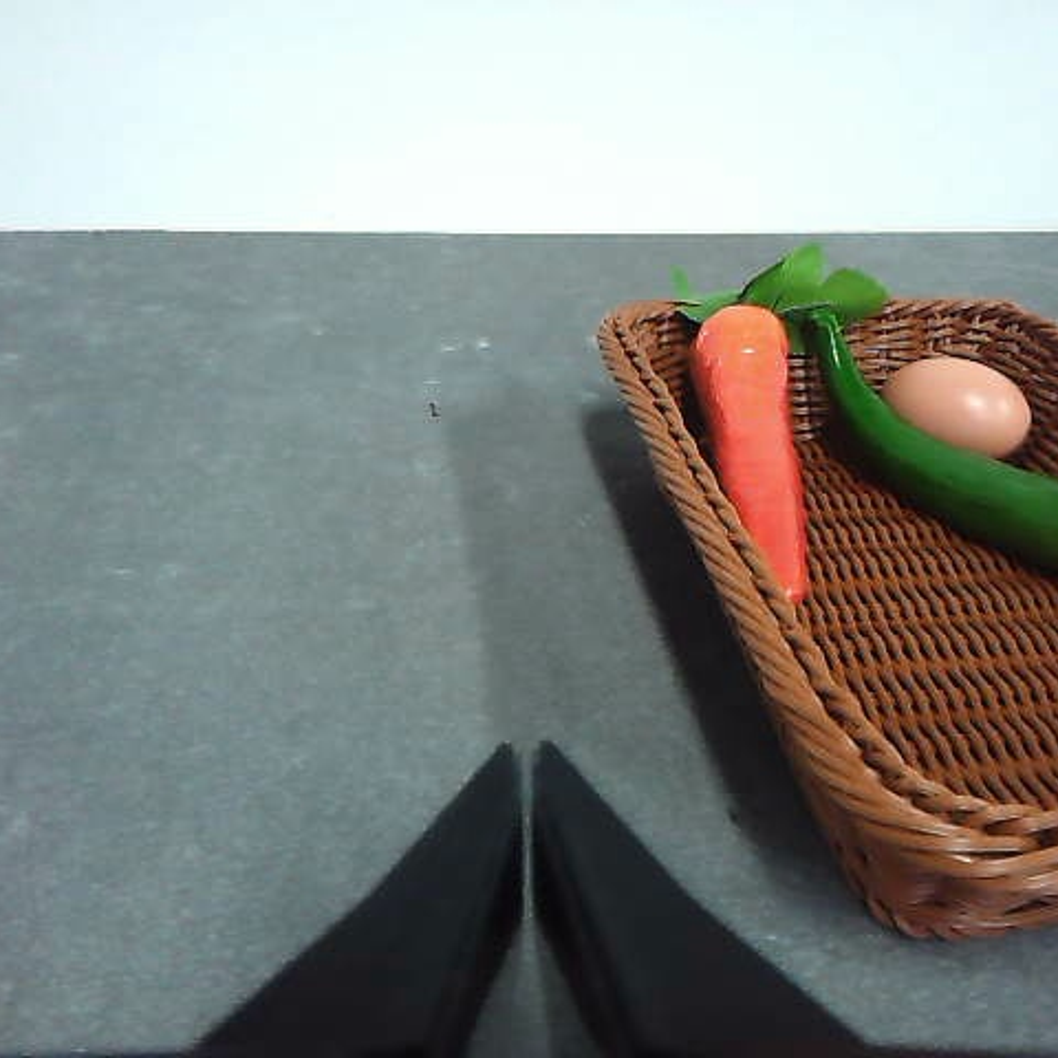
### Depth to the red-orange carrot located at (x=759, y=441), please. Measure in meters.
Somewhere near 0.360m.

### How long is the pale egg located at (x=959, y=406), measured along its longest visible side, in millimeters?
Probably 57mm.

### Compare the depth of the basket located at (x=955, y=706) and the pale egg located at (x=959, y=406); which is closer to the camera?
The closer one is the basket.

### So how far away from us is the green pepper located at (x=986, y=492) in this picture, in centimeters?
I'd say 36.2cm.

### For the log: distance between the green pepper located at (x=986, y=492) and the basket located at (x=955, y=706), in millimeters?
Close to 99mm.

